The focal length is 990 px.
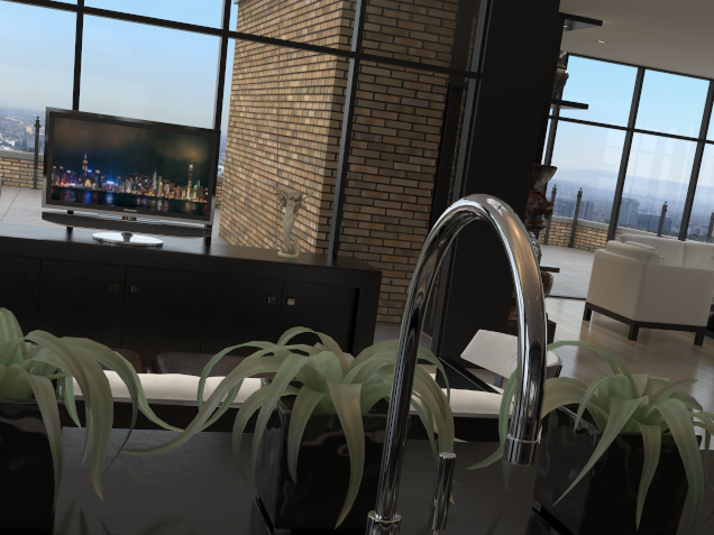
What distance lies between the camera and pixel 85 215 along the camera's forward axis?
19.6ft

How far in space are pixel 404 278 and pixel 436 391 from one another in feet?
19.6

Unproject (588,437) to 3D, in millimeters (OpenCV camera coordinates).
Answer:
(282, 206, 1178)

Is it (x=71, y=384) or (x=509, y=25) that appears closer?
(x=71, y=384)

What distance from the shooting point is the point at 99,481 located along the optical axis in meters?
0.99

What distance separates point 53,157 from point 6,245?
61 centimetres

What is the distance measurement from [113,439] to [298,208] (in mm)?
4936

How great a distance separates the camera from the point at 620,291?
31.6ft

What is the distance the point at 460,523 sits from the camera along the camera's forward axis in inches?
47.6

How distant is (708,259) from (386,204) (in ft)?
20.9

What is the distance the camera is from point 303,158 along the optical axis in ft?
22.1

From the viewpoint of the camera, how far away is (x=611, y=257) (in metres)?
9.86

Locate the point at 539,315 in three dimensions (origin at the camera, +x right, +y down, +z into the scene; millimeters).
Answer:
(121, 32, 653)

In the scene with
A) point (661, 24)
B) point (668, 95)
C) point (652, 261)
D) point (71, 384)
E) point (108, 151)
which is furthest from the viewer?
point (668, 95)

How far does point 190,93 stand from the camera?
6505mm

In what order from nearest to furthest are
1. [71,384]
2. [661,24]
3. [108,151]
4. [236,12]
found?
1. [71,384]
2. [108,151]
3. [236,12]
4. [661,24]

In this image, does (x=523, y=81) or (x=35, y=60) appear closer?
(x=35, y=60)

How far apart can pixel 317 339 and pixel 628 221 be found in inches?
266

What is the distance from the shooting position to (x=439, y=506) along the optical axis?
0.92 m

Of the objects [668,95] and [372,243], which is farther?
[668,95]

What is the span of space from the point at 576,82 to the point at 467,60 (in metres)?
4.90

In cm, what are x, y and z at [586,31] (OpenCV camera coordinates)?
(213, -216, 945)

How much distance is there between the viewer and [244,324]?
20.0 ft
